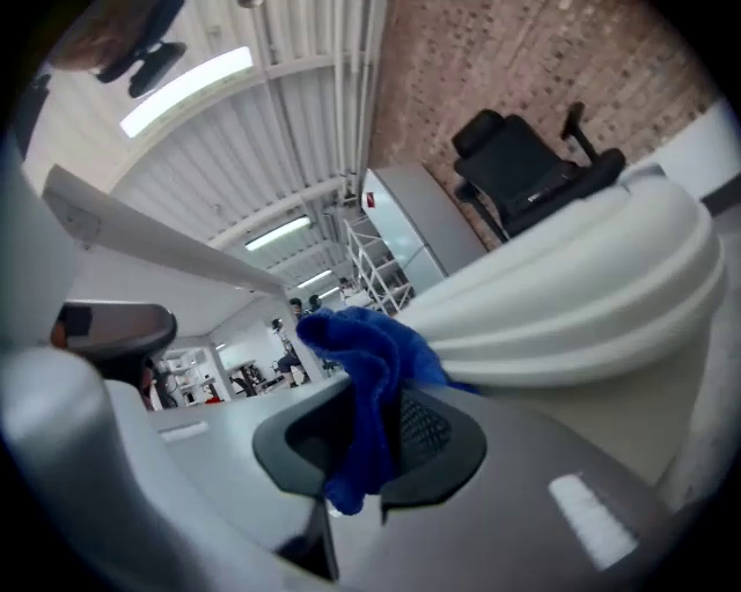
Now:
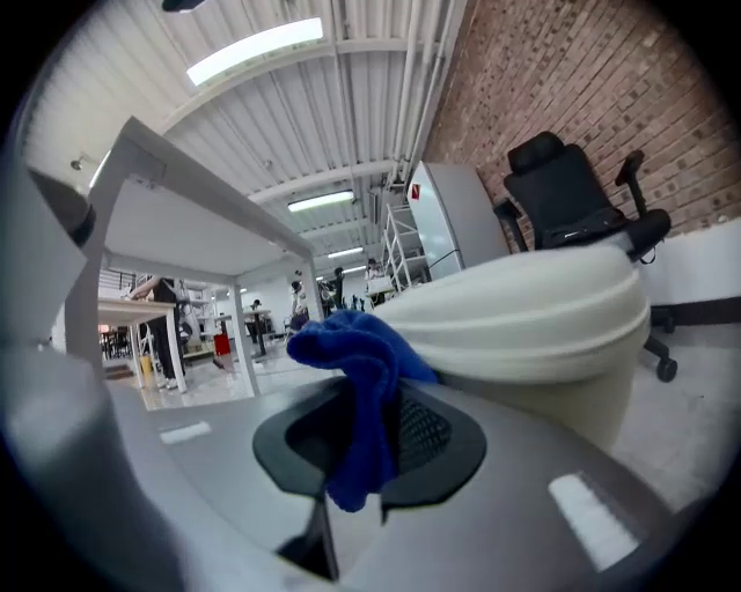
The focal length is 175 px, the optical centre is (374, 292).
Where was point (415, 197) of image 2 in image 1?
[371, 205]
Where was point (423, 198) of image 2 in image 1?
[379, 204]
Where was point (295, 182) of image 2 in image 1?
[248, 220]
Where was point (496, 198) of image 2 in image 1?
[448, 186]
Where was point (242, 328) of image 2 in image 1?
[229, 385]
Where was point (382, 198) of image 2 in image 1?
[338, 215]
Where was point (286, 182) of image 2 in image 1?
[239, 222]
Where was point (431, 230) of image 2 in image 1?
[394, 233]
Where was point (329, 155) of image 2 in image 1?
[276, 185]
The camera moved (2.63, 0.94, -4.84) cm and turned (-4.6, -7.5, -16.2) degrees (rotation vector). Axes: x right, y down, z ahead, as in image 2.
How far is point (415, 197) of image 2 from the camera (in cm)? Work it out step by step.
Match in image 1: (371, 205)
Lens distortion: too large to triangulate
Estimated depth ≈ 150.1 cm
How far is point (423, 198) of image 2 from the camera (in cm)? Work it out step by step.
Match in image 1: (379, 204)
Lens distortion: too large to triangulate
Estimated depth ≈ 135.1 cm
